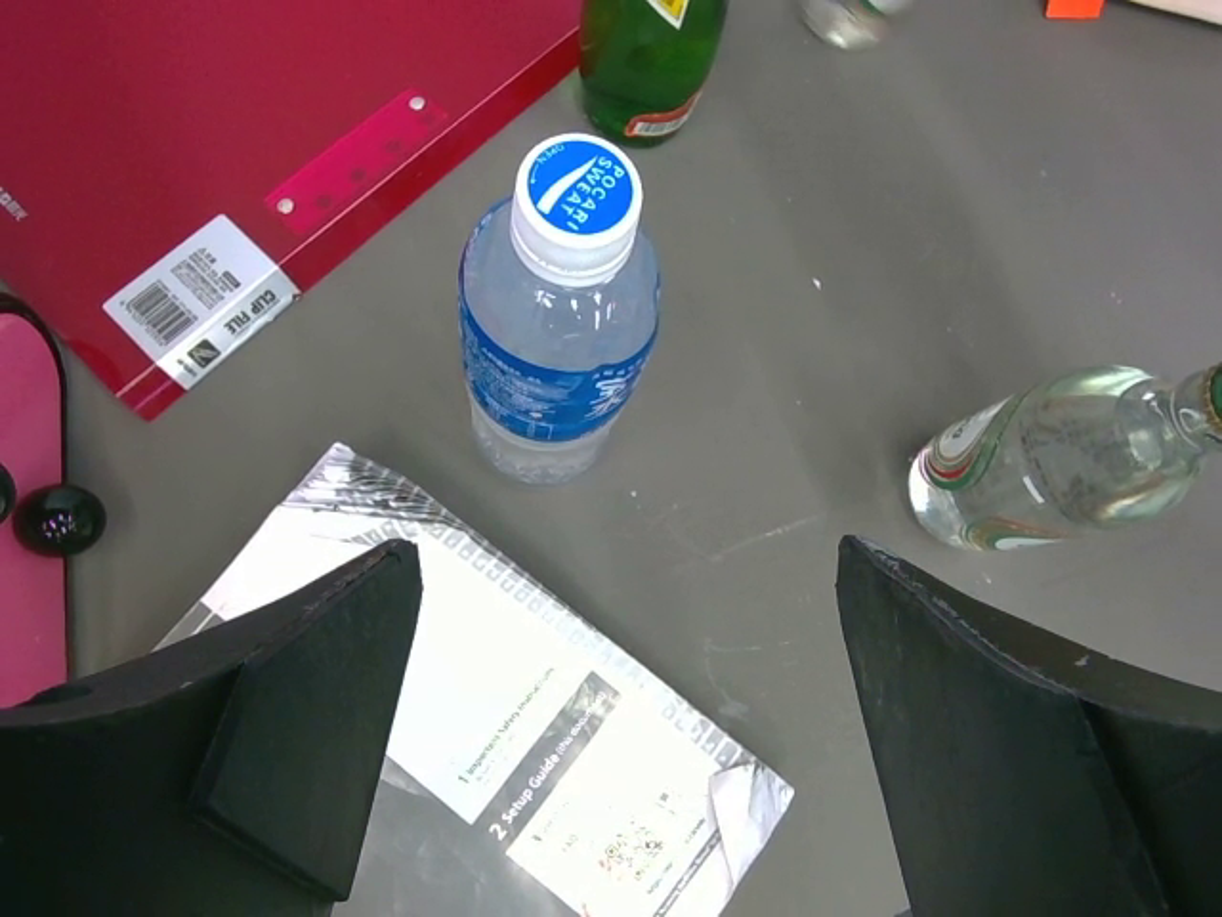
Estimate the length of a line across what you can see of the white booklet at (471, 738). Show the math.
True size ≈ 11.8 cm
Edges: (395, 835), (572, 613)
Size in the image = √((572 − 395)² + (835 − 613)²) = 284 px
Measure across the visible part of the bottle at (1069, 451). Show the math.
True size ≈ 5.9 cm
Edges: (1054, 381), (1087, 532)
Size in the image = √((1087 − 1054)² + (532 − 381)²) = 155 px
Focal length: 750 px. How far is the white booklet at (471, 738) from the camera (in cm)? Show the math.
Distance from the camera = focal length × true size ÷ size in the image = 750 × 11.8 ÷ 284 = 31.2 cm
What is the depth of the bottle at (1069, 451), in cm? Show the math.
Distance from the camera = focal length × true size ÷ size in the image = 750 × 5.9 ÷ 155 = 28.5 cm
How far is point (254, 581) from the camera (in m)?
0.32
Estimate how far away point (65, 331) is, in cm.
34.0
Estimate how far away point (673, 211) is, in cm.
40.5
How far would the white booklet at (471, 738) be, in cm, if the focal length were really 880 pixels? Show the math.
Distance from the camera = focal length × true size ÷ size in the image = 880 × 11.8 ÷ 284 = 36.6 cm
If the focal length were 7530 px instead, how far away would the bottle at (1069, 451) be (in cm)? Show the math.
Distance from the camera = focal length × true size ÷ size in the image = 7530 × 5.9 ÷ 155 = 286.6 cm
